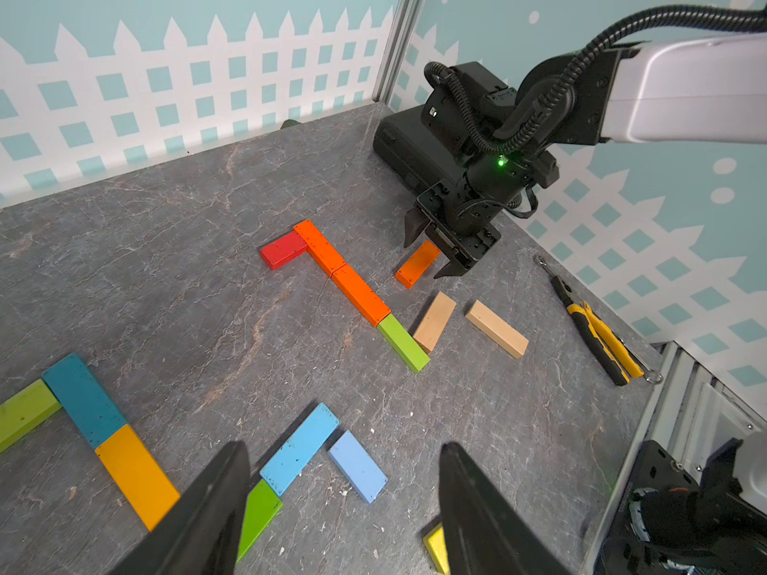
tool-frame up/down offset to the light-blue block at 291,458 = down 20.1 centimeters
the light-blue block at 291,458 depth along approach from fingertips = 14.4 centimeters
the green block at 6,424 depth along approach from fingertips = 13.2 centimeters
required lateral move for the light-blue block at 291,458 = left
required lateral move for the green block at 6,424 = left
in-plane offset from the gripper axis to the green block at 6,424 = left 28.9 centimeters / down 14.2 centimeters
